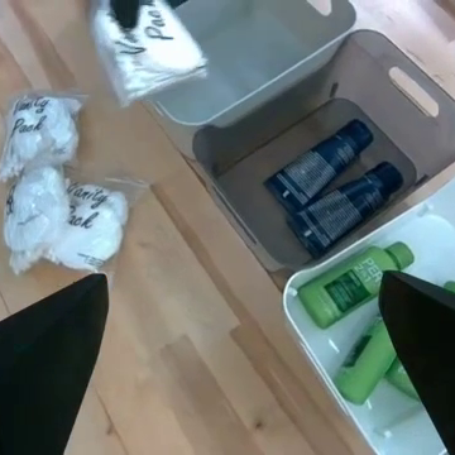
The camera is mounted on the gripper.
Q: With sorted(objs, key=lambda o: o.x), would the green bottle at pixel x=344, y=288 appear before or after a detection at the image's centre column?
A: after
Q: Would a person facing the camera need to reach to their left to get the green bottle at pixel x=344, y=288?
A: yes
